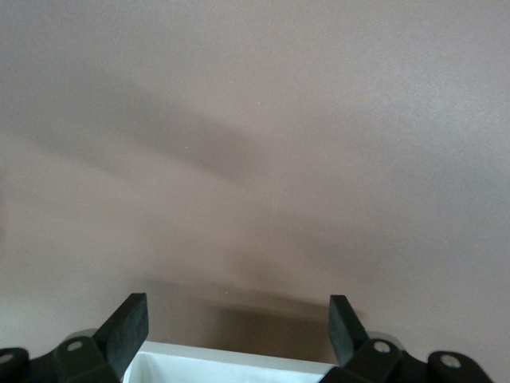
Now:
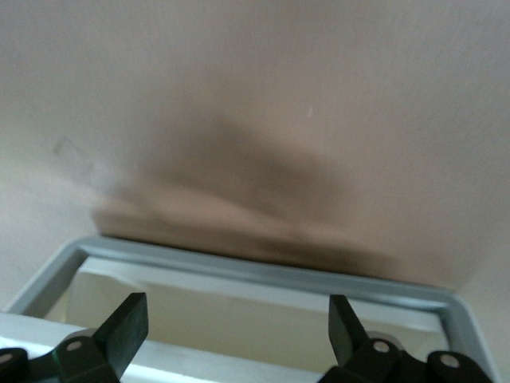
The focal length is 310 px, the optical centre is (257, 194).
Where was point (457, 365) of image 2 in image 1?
on the gripper
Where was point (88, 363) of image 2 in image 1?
on the gripper
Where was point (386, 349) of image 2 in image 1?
on the gripper
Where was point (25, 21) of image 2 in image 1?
[174, 303]
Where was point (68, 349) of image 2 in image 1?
on the gripper
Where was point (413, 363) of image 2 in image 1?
on the gripper
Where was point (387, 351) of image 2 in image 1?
on the gripper
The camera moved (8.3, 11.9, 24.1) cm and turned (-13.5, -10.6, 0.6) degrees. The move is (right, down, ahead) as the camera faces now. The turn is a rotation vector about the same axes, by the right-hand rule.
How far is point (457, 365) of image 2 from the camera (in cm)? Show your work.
Same point in image 1: it moves with the camera, so can't triangulate
Depth by eye ≈ 9.4 cm
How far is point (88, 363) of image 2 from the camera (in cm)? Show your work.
Same point in image 1: it moves with the camera, so can't triangulate
Depth by eye ≈ 9.2 cm
